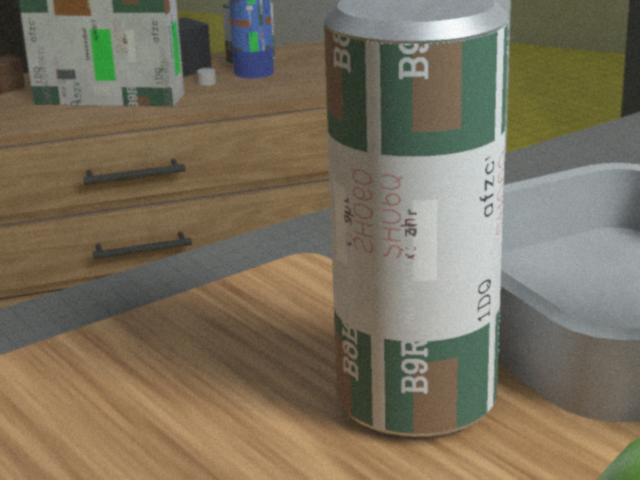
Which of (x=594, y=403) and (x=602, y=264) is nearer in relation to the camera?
(x=594, y=403)

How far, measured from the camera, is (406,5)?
33.5 centimetres

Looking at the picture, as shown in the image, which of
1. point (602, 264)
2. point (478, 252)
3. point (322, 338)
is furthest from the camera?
point (602, 264)

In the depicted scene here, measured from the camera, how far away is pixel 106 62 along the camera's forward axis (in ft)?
5.249

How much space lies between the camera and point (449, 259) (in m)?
0.343

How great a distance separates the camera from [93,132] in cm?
155.7

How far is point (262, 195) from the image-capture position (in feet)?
5.409

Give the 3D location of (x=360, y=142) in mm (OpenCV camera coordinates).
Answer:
(12, -28, 333)

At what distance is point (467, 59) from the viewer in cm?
32.0

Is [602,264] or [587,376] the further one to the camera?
[602,264]

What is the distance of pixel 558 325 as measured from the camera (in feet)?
1.232

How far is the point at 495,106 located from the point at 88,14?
1320mm

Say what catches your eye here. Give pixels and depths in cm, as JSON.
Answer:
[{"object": "can", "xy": [416, 209], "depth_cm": 33.5}]

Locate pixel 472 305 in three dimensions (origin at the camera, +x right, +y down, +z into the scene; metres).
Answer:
(0.046, 0.020, 0.353)

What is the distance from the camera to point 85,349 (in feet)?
1.420

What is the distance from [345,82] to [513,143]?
277.6cm

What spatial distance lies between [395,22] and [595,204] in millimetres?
213

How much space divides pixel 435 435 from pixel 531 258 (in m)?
0.138
